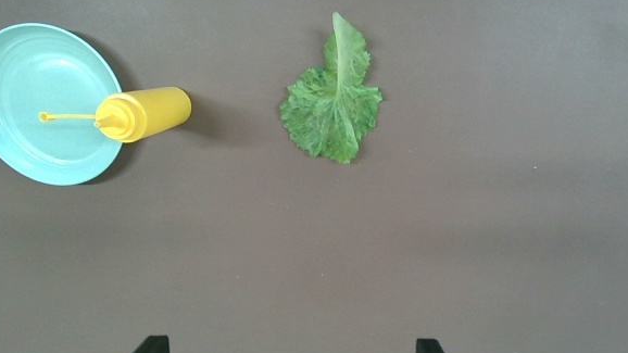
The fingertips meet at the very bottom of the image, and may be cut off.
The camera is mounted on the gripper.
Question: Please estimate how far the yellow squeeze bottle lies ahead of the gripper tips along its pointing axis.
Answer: 24.8 centimetres from the fingertips.

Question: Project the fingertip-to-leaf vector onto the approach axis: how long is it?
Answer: 36.8 centimetres from the fingertips.

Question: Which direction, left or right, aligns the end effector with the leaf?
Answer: Right.

